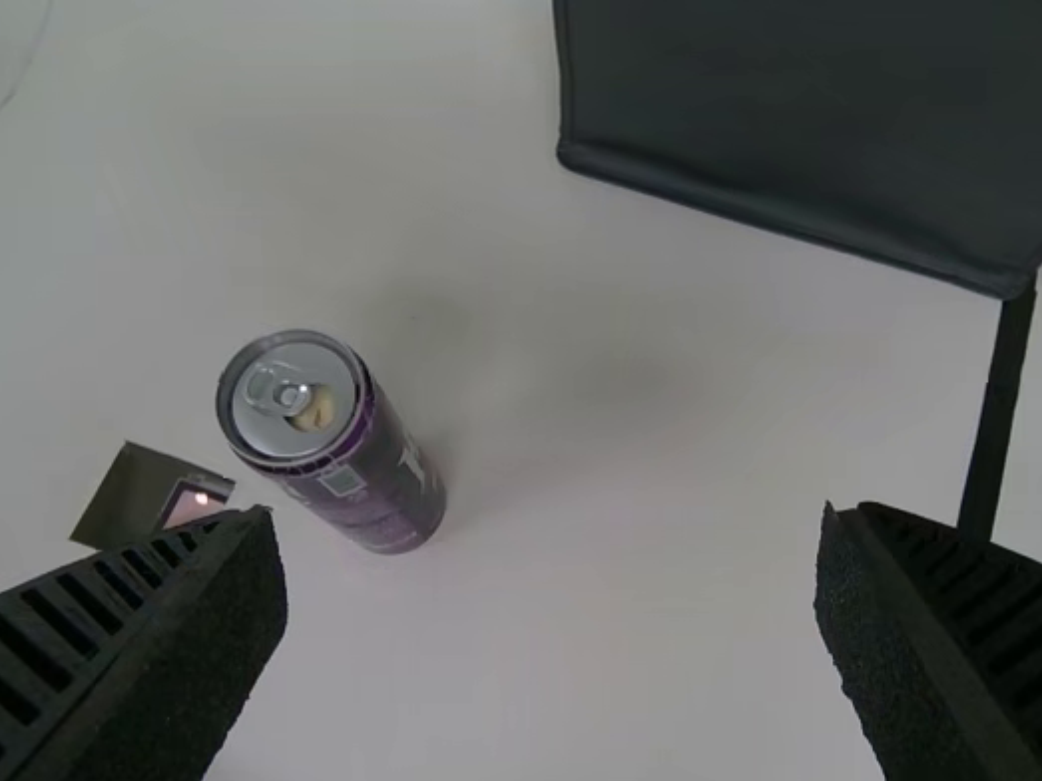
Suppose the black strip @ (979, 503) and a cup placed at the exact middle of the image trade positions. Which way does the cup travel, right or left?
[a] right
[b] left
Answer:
a
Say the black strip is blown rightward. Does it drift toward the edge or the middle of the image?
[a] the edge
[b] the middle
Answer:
a
